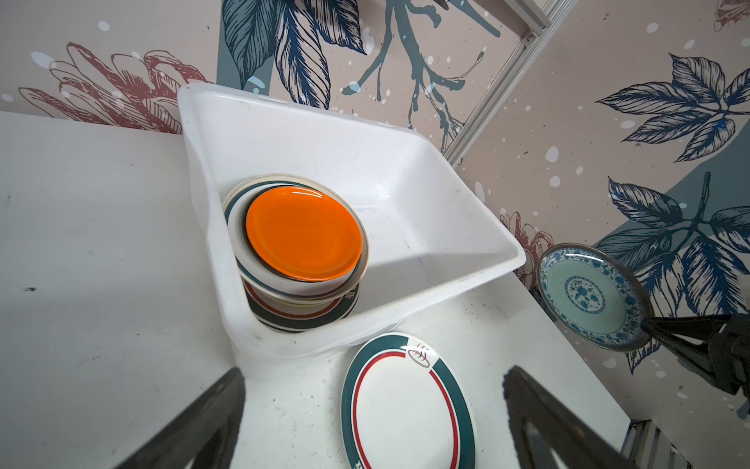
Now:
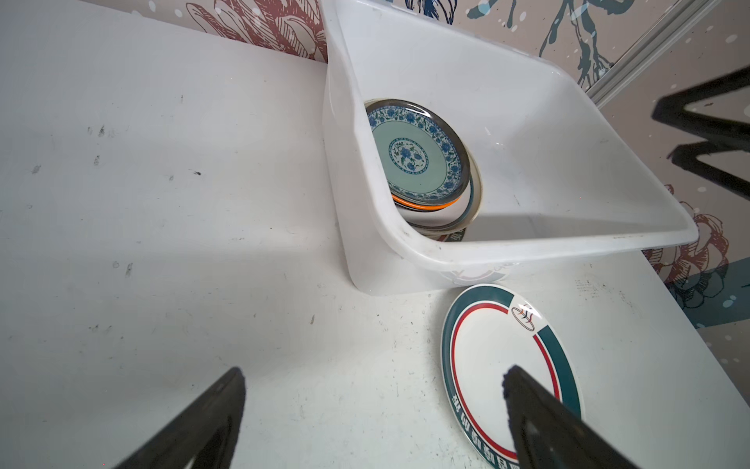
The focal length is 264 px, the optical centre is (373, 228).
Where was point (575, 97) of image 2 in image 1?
[434, 157]
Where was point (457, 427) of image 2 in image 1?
out of view
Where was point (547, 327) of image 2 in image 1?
[440, 360]
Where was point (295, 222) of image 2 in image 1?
[170, 319]
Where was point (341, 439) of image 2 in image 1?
out of view
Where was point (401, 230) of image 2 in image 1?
[253, 335]
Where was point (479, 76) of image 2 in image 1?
[355, 146]
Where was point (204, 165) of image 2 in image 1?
[42, 276]
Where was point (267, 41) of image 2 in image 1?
[134, 121]
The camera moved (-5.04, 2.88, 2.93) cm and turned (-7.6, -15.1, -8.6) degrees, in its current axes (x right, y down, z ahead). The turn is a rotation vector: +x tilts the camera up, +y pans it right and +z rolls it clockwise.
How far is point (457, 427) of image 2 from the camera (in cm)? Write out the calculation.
Same point in image 1: out of view, so can't triangulate
Depth by eye ~ 25.1 cm
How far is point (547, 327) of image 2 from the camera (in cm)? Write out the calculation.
Same point in image 1: (440, 360)
Lens distortion: small, but non-square pixels can throw off triangulation
Depth by eye ~ 33.0 cm
